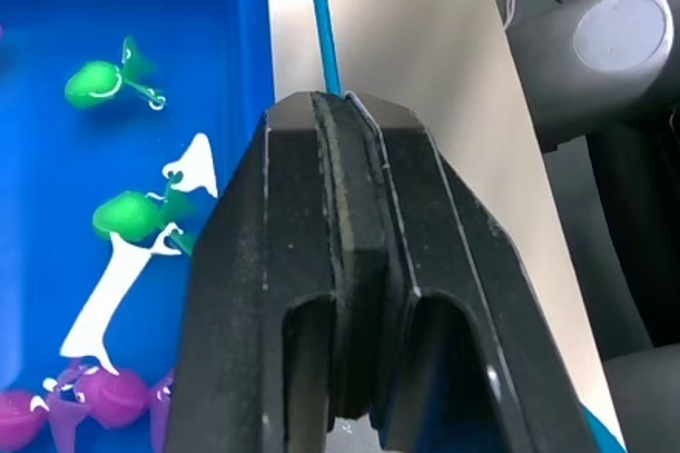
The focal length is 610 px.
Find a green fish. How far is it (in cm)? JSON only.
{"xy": [97, 83], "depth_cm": 24.2}
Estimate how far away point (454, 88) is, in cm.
30.4
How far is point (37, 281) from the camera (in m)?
0.220
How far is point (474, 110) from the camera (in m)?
0.299
